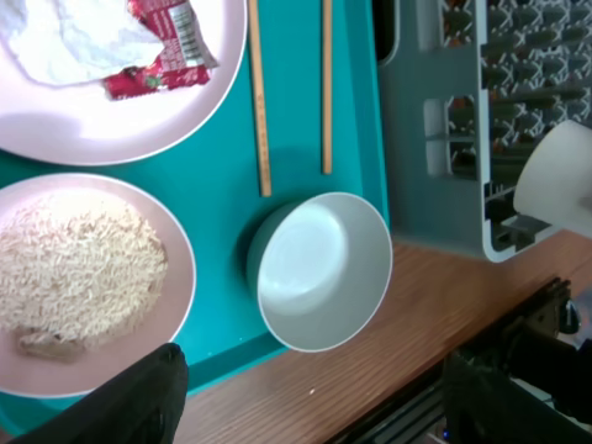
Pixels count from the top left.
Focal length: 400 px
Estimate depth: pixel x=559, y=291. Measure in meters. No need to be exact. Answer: 0.53 m
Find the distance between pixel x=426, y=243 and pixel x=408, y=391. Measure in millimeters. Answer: 182 mm
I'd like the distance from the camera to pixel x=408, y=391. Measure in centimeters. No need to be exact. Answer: 43 cm
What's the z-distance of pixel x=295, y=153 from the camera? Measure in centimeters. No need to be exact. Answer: 31 cm
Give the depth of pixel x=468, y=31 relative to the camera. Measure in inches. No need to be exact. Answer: 10 in
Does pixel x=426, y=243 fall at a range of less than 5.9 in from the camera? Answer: no
